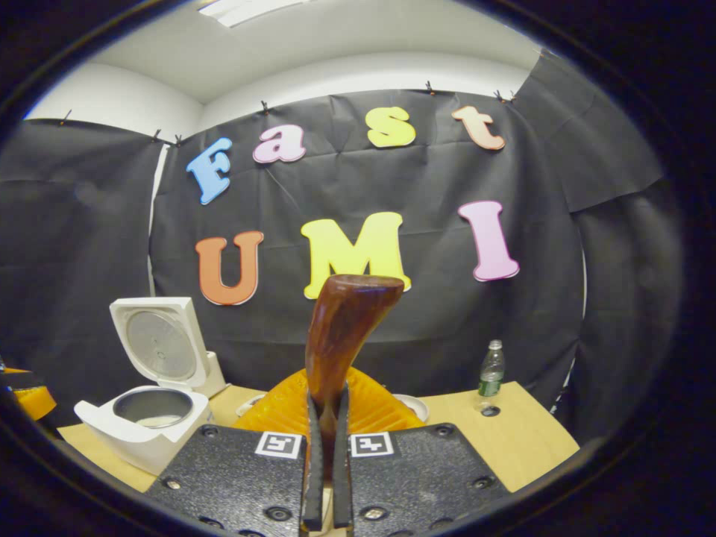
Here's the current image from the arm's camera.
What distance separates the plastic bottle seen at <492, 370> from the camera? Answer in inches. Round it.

18

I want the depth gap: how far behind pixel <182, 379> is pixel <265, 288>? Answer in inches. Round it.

17

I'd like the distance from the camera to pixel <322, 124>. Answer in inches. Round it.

32

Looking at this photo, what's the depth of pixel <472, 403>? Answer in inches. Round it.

20

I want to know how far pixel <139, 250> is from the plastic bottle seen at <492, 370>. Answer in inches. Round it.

52

